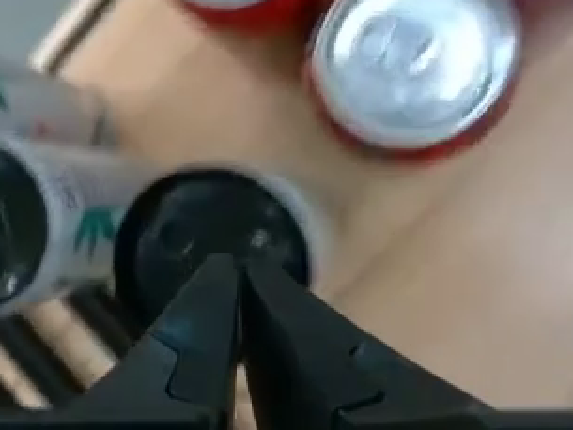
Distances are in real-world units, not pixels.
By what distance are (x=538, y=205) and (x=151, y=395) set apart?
314mm

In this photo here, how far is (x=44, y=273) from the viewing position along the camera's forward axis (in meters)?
0.169

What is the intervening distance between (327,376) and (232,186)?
0.099 m

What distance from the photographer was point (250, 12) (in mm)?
192

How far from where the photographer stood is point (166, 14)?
317 millimetres

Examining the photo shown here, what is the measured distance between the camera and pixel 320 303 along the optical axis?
0.285 feet

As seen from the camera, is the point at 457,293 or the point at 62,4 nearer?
the point at 457,293

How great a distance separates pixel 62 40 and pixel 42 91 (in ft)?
0.411

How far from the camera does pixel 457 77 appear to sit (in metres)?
0.180

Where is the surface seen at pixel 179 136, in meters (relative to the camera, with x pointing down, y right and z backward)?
(-0.042, -0.057, -0.318)

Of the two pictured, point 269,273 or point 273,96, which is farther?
point 273,96

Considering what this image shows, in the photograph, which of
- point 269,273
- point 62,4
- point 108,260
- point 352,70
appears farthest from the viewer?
point 62,4

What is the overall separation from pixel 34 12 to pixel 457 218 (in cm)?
119.0

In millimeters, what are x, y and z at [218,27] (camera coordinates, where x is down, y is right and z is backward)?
(-63, -23, -201)

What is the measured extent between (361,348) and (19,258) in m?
0.126

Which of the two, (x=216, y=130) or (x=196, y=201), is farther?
(x=216, y=130)

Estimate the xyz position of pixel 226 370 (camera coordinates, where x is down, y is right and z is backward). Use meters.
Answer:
(0.017, -0.007, -0.066)

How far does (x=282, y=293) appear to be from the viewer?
0.295 ft

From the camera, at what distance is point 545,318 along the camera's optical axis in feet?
1.120

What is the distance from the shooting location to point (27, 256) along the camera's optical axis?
167mm

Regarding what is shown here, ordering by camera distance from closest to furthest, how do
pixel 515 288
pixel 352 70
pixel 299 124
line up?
pixel 352 70 → pixel 299 124 → pixel 515 288

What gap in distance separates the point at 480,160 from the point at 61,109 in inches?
8.59

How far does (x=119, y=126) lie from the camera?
31.9 cm
